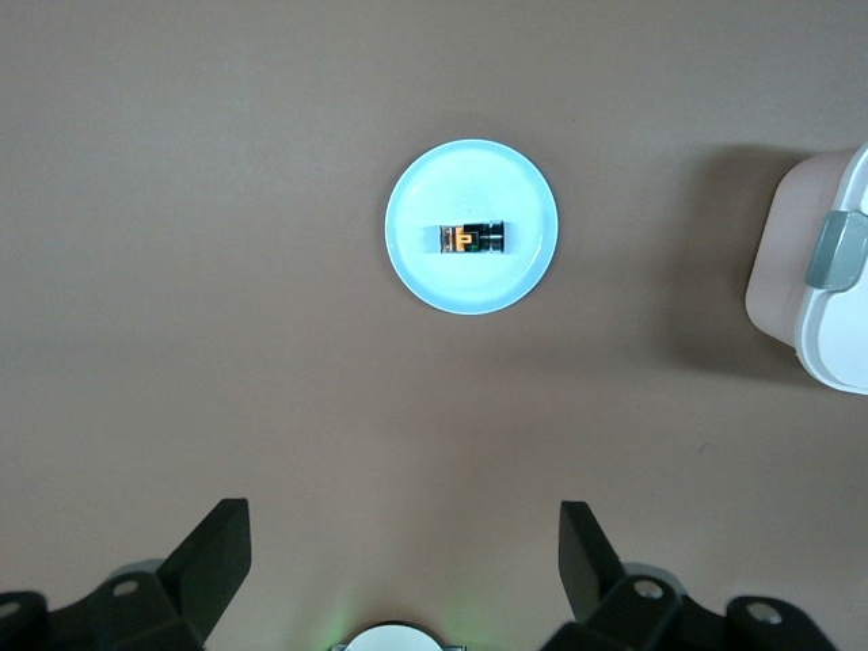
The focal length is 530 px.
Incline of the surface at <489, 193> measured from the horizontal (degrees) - 3°
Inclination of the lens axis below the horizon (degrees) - 77°
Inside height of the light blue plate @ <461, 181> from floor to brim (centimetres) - 1.1cm
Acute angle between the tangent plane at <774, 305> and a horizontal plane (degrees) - 80°
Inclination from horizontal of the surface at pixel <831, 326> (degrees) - 1°
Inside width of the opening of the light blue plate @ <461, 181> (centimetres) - 17.3cm
